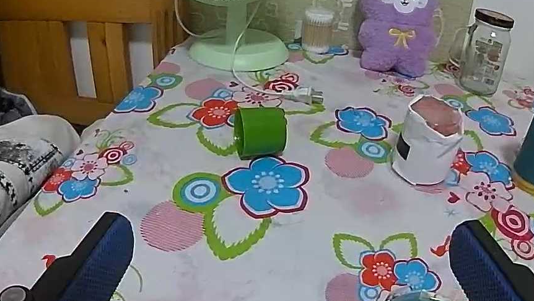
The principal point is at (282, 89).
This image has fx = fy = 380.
how far is the white-wrapped pink cup from the camera along each axis (x right, y down, z forward)? give three numbers in cm. Answer: (13.7, 3.2, 35.0)
What are the coordinates, in cm, of the purple plush in a camera-centered frame with axes x right, y down, z forward? Answer: (18.7, -15.7, 61.0)
